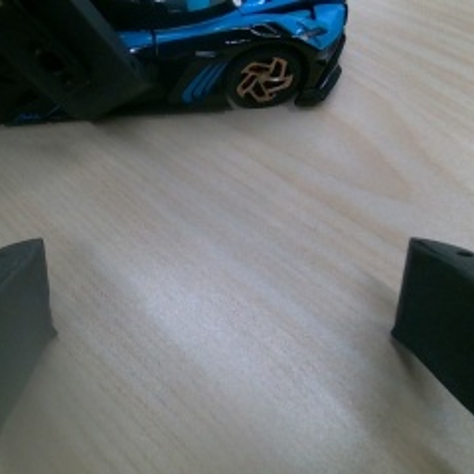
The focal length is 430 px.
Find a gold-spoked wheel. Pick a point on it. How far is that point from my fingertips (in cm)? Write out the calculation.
Where the fingertips would meet: at (219, 261), depth ≈ 11.2 cm
Gold-spoked wheel: at (265, 74), depth ≈ 12.4 cm
Ahead = object depth − fingertip depth = 12.4 − 11.2 = 1.2 cm
Right of the fingertips ≈ 1.4 cm
Down from the fingertips ≈ -5.3 cm
Distance = √(ahead² + right² + down²) = √(1.2² + 1.4² + (-5.3)²) = 5.6 cm
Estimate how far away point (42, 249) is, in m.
0.09
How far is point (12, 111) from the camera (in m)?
0.12
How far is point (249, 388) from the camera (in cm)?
9.4
